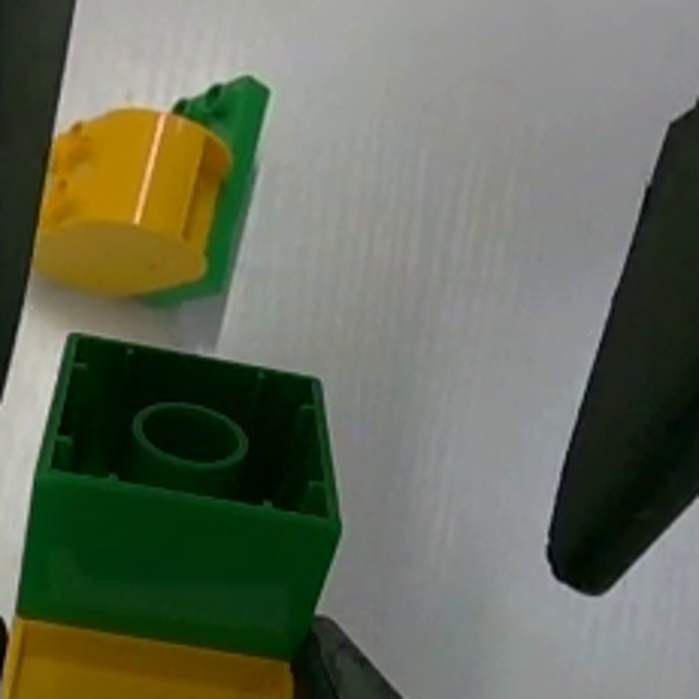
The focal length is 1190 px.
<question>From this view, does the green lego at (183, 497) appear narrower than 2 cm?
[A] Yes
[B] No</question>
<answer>[B]</answer>
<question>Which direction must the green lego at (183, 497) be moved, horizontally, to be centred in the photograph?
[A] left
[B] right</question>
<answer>[B]</answer>
